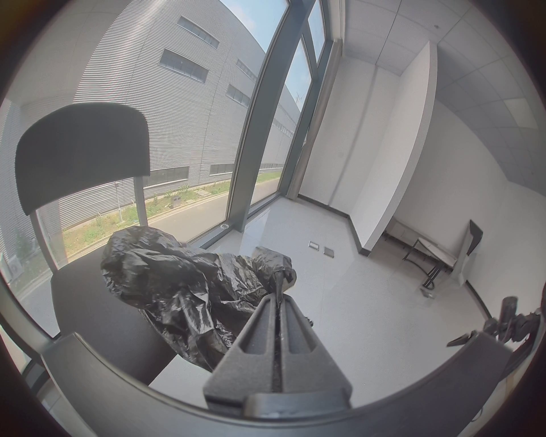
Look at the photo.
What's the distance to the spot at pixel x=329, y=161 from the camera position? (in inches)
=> About 95.5 in.
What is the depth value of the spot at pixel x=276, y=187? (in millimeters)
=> About 2488 mm.
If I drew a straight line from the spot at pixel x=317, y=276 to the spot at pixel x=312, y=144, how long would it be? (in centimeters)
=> About 205.0 cm.
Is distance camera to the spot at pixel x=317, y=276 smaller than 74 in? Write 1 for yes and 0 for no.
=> 1
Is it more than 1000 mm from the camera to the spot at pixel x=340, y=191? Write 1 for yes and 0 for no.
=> 1
